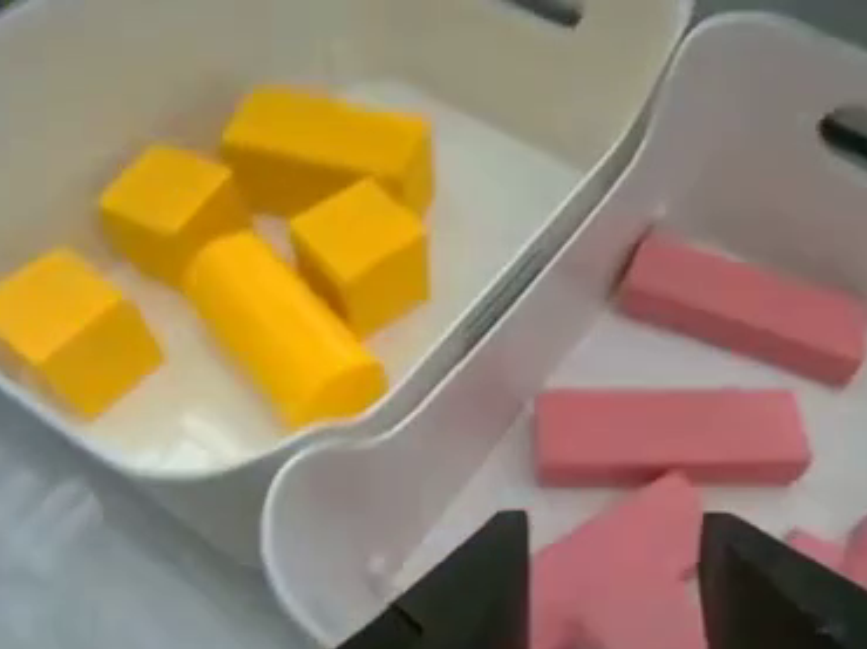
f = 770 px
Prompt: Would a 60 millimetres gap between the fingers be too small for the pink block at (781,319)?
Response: no

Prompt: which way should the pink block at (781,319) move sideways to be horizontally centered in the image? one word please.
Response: left

